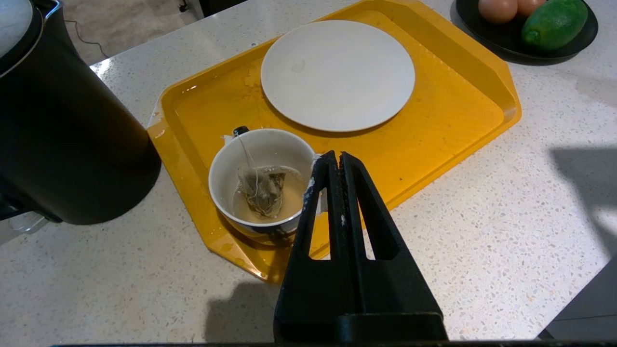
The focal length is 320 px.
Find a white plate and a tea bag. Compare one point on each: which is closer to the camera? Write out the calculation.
White plate: at (339, 73), depth ≈ 43.1 cm
Tea bag: at (262, 180), depth ≈ 30.7 cm
Comparison: 30.7 < 43.1
Closer: tea bag
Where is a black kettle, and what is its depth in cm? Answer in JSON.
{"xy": [80, 162], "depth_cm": 27.3}
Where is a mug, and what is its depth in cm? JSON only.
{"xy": [277, 148], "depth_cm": 28.8}
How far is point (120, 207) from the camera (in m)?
0.34
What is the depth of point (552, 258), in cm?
31.9
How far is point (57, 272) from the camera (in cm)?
31.3
